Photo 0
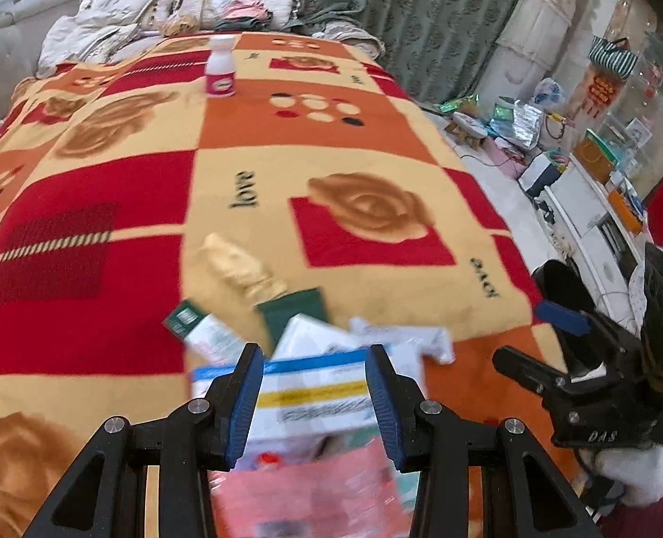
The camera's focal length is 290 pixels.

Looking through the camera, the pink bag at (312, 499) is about 113mm away.
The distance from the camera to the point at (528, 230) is 1360mm.
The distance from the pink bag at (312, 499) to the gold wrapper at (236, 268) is 165mm.
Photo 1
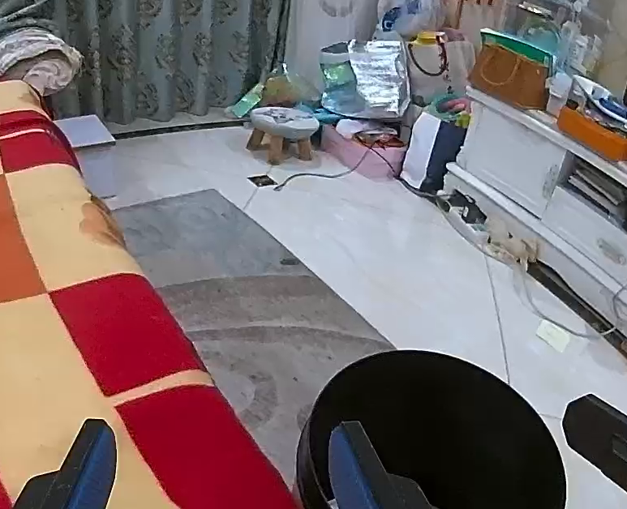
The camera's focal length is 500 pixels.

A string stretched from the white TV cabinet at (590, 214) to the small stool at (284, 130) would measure 1139mm.
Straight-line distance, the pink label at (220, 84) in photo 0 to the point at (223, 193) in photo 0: 249mm.
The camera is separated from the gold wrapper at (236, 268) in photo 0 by 212mm.
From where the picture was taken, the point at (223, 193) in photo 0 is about 268mm away.
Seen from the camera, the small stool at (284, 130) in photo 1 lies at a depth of 1873mm.
